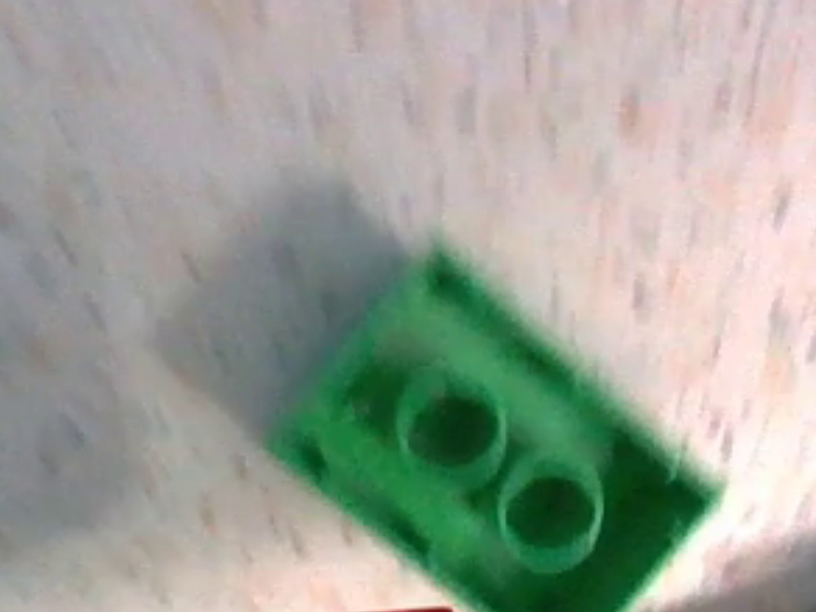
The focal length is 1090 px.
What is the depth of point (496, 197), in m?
0.15
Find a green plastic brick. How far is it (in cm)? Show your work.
Position in the image: (448, 428)
Endpoints: (346, 341), (647, 582)
Apparent span = sqrt((647 - 346)**2 + (582 - 341)**2) = 386 px
True span ~ 4.8 cm
Distance from the camera = focal length * true span / apparent span = 1090 * 4.8 / 386 = 13.6 cm
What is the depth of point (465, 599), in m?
0.13
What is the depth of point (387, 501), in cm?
13.3
